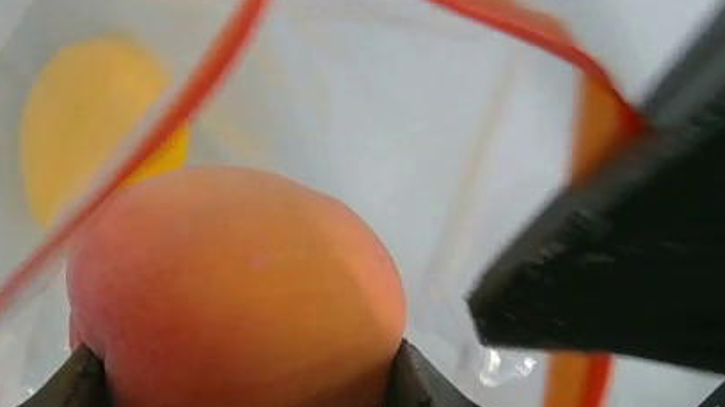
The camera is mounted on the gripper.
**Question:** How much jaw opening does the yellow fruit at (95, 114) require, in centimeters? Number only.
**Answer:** 4.4

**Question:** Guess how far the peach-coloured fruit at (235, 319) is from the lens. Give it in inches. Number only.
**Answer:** 4.6

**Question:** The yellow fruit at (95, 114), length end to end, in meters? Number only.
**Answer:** 0.080

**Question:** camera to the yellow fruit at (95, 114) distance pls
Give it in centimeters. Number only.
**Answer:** 31.0

